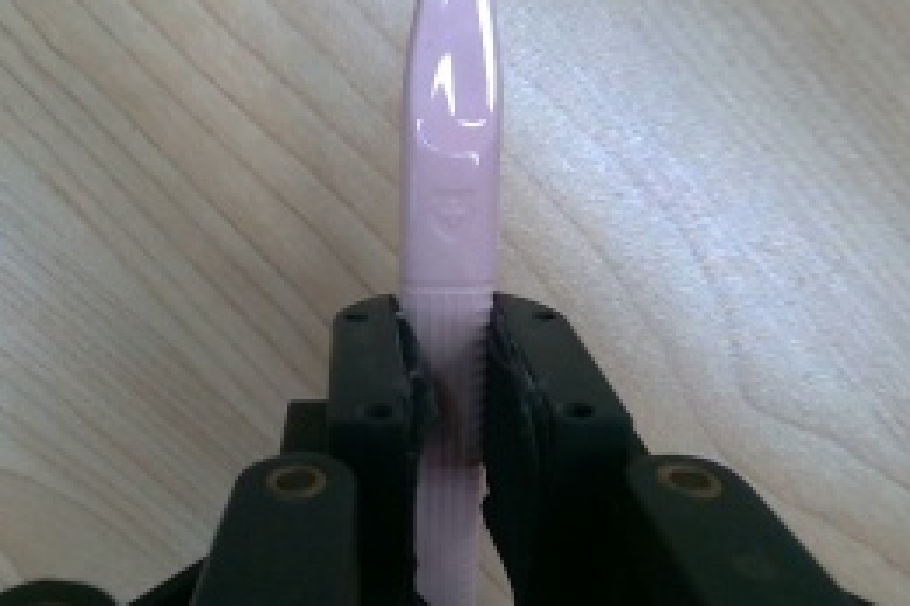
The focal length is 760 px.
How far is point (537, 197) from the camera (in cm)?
14.2
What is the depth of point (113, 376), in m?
0.152
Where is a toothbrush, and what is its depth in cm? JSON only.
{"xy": [453, 82], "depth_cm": 8.9}
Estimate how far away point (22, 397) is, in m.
0.154
